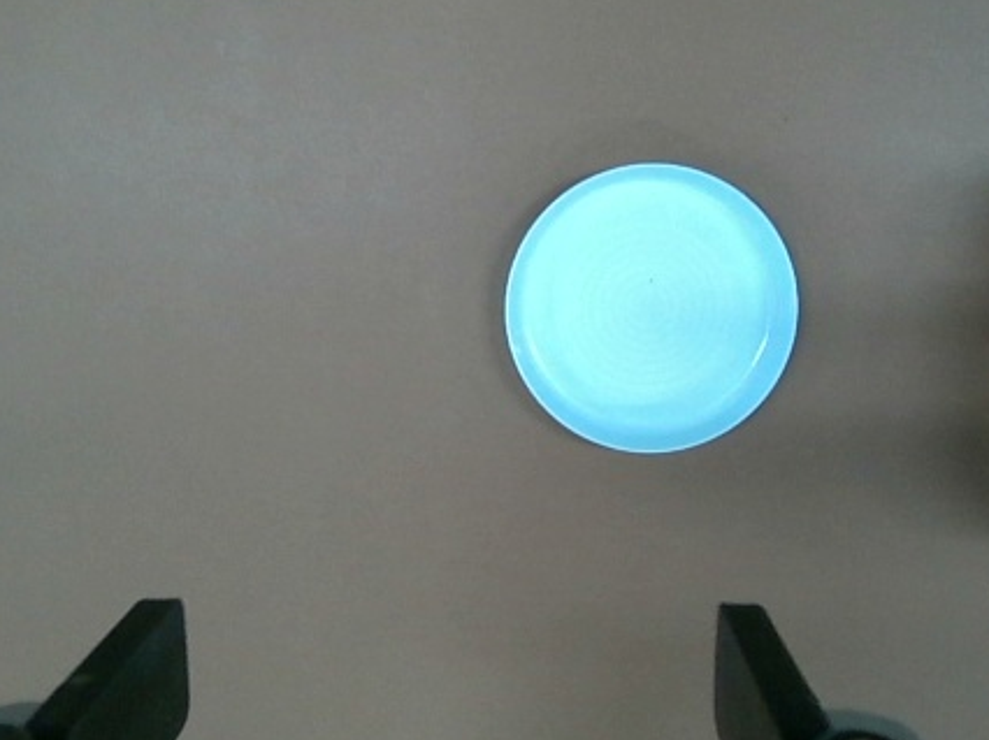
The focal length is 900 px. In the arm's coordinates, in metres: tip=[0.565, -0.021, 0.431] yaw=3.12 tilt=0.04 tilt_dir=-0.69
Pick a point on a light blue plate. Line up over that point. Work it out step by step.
Light blue plate: at (651, 298)
Where the gripper would land: (513, 369)
Error right in the picture ≈ 0.091 m
Error up in the picture ≈ 0.044 m
Picture right, in the arm's axes = (cos(yaw), sin(yaw)) = (cos(3.12), sin(3.12)) = (-1.000, 0.022)
Picture up, in the arm's axes = (-sin(yaw), cos(yaw)) = (-0.022, -1.000)
Move = error right × picture right + error up × picture up = 0.091 × (-1.000, 0.022) + 0.044 × (-0.022, -1.000) = (-0.092, -0.042) m
Goal = tip + move = (0.565, -0.021) + (-0.092, -0.042) = (0.473, -0.063) m
Distance to move = √((-0.092)² + (-0.042)²) = 0.101 m
Lined up before moving (within 0.02 m)? 0.101 ≥ 0.02, so no
